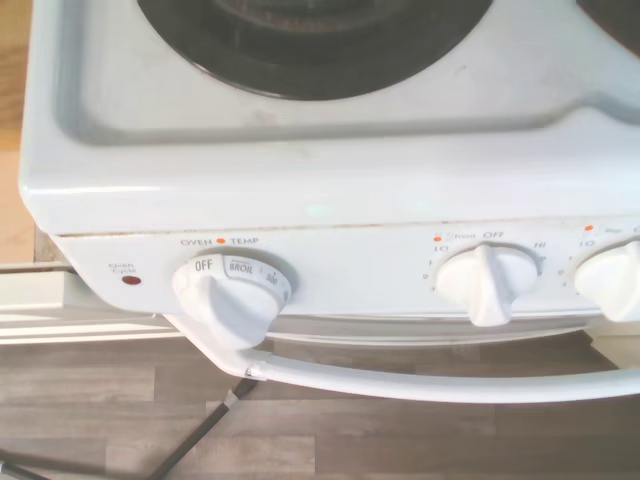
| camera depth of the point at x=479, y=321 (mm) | 307 |
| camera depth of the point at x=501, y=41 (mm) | 278 |
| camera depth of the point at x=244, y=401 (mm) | 1182 |
